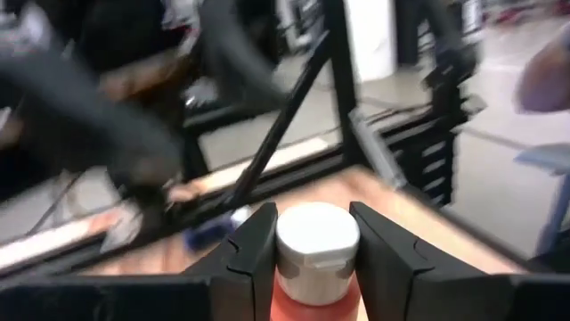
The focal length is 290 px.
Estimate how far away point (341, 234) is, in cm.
8.5
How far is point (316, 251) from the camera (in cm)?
8.0
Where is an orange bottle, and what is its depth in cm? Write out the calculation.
Position in the image: (315, 289)
Opposite edges: (278, 261), (354, 261)
Span in pixels = 354 - 278 = 76 px
True span: about 2.2 cm
Depth = focal length * true span / span in pixels = 290 * 2.2 / 76 = 8.4 cm
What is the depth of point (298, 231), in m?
0.087
